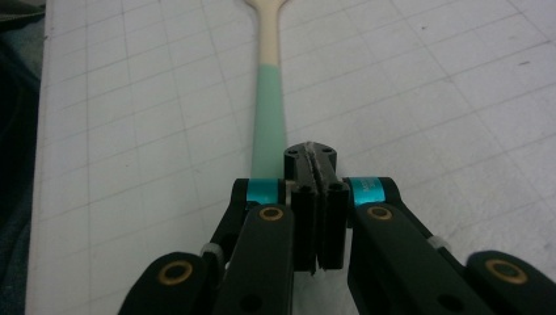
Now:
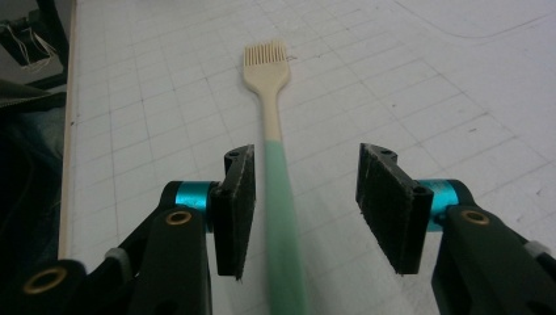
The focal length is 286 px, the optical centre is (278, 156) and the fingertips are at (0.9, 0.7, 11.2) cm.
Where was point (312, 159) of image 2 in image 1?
[313, 90]
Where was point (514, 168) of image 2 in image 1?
out of view
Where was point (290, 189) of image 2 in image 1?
[283, 124]
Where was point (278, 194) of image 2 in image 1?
[268, 129]
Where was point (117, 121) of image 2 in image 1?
[94, 36]
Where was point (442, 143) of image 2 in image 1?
[479, 79]
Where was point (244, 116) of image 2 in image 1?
[238, 34]
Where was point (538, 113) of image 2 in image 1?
out of view
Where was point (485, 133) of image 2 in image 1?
[542, 67]
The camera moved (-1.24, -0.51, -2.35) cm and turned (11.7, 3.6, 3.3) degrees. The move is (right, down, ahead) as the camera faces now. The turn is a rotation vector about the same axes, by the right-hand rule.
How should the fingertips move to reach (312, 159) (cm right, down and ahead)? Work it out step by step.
In image 1: (313, 90)
Lens distortion: small
With the camera's turn undone = (313, 90) rotated by (-11.7, -3.6, -3.3) degrees = (292, 148)
Shift in x = 292 - 312 = -20 px
Pixels from centre = 292 - 278 = 14 px
Depth = (focal length * move right - pixels from centre * move ahead) / shift = (286 * (-1.24) - 14 * (-2.35)) / (-20) = (-354.64 - (-32.9)) / (-20) = -321.74 / (-20) = 16.1 cm
Right of the camera = (x - centre x) * depth / focal length = (312 - 278) * 16.1 / 286 = 1.9 cm
Down from the camera = (y - centre y) * depth / focal length = (159 - 156) * 16.1 / 286 = 0.2 cm
From the fingertips = (right, down, depth) - fingertips = (1.9, 0.2, 16.1) - (0.9, 0.7, 11.2) = (1.0, -0.5, 4.9) cm
Between the fingers? no
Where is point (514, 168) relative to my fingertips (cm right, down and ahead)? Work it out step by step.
In image 1: out of view, so can't triangulate
Depth: about 14.2 cm
Right of the camera: about 11.9 cm
Down from the camera: about 0.6 cm
From the fingertips = (right, down, depth) - fingertips = (11.9, 0.6, 14.2) - (0.9, 0.7, 11.2) = (11.0, -0.1, 3.0) cm
Between the fingers? no
